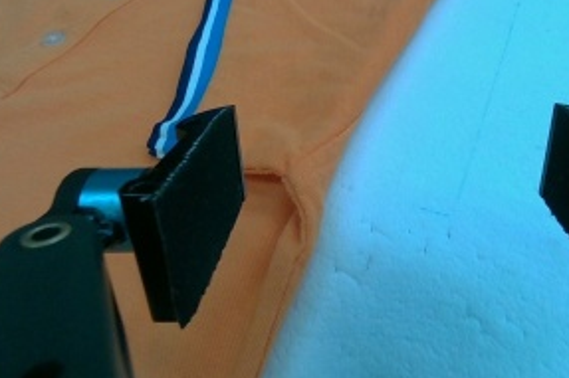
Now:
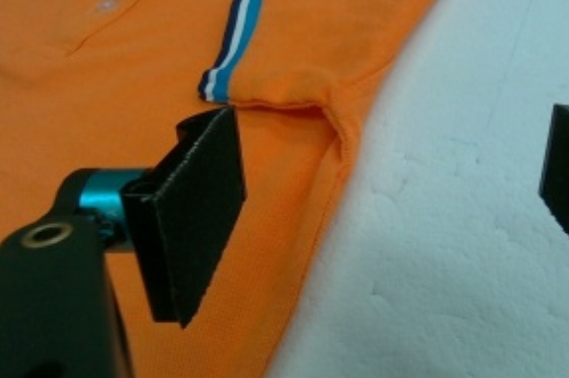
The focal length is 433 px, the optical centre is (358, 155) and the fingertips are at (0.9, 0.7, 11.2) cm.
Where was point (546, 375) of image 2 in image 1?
out of view
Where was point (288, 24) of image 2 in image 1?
[249, 70]
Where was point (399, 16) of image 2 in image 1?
[367, 67]
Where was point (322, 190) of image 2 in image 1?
[277, 280]
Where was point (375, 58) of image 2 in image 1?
[340, 116]
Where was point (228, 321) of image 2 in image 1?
out of view
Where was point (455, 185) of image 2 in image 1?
[424, 263]
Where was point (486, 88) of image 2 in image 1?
[459, 148]
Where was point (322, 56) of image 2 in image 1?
[284, 110]
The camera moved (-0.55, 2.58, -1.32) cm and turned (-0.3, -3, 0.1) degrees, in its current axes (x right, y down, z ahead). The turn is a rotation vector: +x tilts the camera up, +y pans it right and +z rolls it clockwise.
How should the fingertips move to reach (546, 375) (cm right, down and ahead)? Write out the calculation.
Same point in image 1: out of view, so can't triangulate
Depth ≈ 11.8 cm
Right of the camera = (x - centre x) · depth / focal length = (546 - 358) · 11.8 / 433 = 5.1 cm
Down from the camera = (y - centre y) · depth / focal length = (375 - 155) · 11.8 / 433 = 6.0 cm
Offset = (right, down, depth) - fingertips = (5.1, 6.0, 11.8) - (0.9, 0.7, 11.2) = (4.2, 5.3, 0.6) cm
Between the fingers? no
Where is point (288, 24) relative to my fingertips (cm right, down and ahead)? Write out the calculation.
Same point in image 1: (249, 70)
Lens distortion: small
Corrected for the turn = (249, 70) rotated by (0.3, 3, -0.1) degrees = (273, 69)
Shift in y = 69 - 24 = 45 px
Pixels from centre = 69 - 155 = -86 px
Depth = (focal length · move down - pixels from centre · move ahead) / shift = (433 · 2.58 - (-86) · (-1.32)) / 45 = (1117.14 - 113.52) / 45 = 1003.62 / 45 = 22.3 cm
Right of the camera = (x - centre x) · depth / focal length = (288 - 358) · 22.3 / 433 = -3.6 cm
Down from the camera = (y - centre y) · depth / focal length = (24 - 155) · 22.3 / 433 = -6.7 cm
Offset = (right, down, depth) - fingertips = (-3.6, -6.7, 22.3) - (0.9, 0.7, 11.2) = (-4.5, -7.4, 11.1) cm
Between the fingers? no
